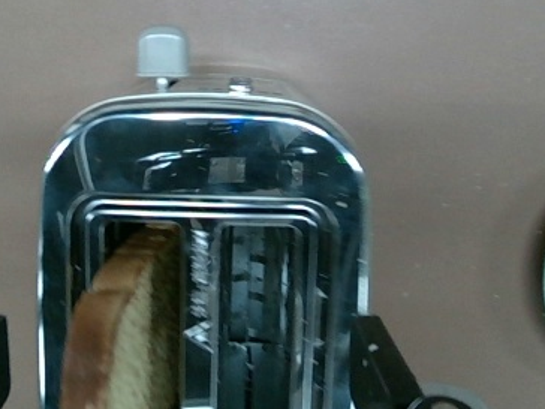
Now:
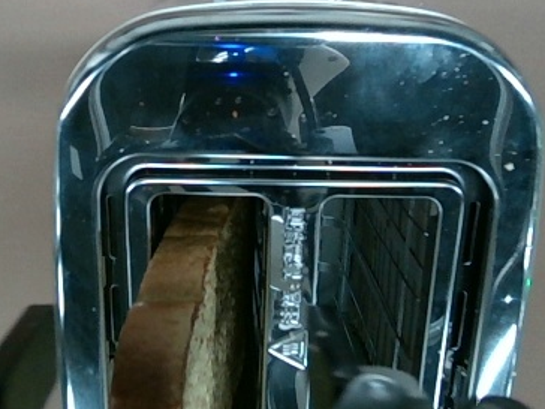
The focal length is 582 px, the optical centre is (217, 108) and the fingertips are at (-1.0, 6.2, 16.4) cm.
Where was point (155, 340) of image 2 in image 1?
[97, 313]
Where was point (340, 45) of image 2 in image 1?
[226, 123]
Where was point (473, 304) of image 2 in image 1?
[327, 305]
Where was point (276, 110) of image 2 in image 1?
[186, 165]
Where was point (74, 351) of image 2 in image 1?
[45, 332]
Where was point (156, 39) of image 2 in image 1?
[108, 117]
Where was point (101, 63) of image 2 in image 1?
[73, 132]
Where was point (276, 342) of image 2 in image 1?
[190, 329]
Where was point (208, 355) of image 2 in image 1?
[143, 340]
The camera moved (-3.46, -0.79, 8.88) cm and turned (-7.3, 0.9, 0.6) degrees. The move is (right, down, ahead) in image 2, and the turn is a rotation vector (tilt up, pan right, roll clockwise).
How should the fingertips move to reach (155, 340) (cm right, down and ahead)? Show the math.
Same point in image 1: (97, 313)
Lens distortion: small
Corrected for the turn = (97, 313) rotated by (7.3, -0.9, -0.6) degrees = (94, 235)
Disparity in y = 235 - 340 = -105 px
Pixels from centre = 235 - 108 = 127 px
Depth = (focal length * move down - pixels from centre * move ahead) / disparity = (582 * (-0.79) - 127 * 8.88) / (-105) = (-459.78 - 1127.76) / (-105) = -1587.54 / (-105) = 15.1 cm
Right of the camera = (x - centre x) * depth / focal length = (155 - 217) * 15.1 / 582 = -1.6 cm
Down from the camera = (y - centre y) * depth / focal length = (340 - 108) * 15.1 / 582 = 6.0 cm
From the fingertips = (right, down, depth) - fingertips = (-1.6, 6.0, 15.1) - (-1.0, 6.2, 16.4) = (-0.6, -0.2, -1.3) cm
If I closed now, would that point be between the fingertips? yes
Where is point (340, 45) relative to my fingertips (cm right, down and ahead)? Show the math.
Same point in image 1: (226, 123)
Lens distortion: small
Corrected for the turn = (226, 123) rotated by (7.3, -0.9, -0.6) degrees = (217, 49)
Disparity in x = 217 - 340 = -123 px
Pixels from centre = 217 - 217 = 0 px
Depth = (focal length * move right - pixels from centre * move ahead) / disparity = (582 * (-3.46) - 0 * 8.88) / (-123) = (-2013.72 - 0) / (-123) = -2013.72 / (-123) = 16.4 cm
Right of the camera = (x - centre x) * depth / focal length = (340 - 217) * 16.4 / 582 = 3.5 cm
Down from the camera = (y - centre y) * depth / focal length = (45 - 108) * 16.4 / 582 = -1.8 cm
From the fingertips = (right, down, depth) - fingertips = (3.5, -1.8, 16.4) - (-1.0, 6.2, 16.4) = (4.5, -8.0, 0.0) cm
If I closed now, would that point be between the fingertips? no
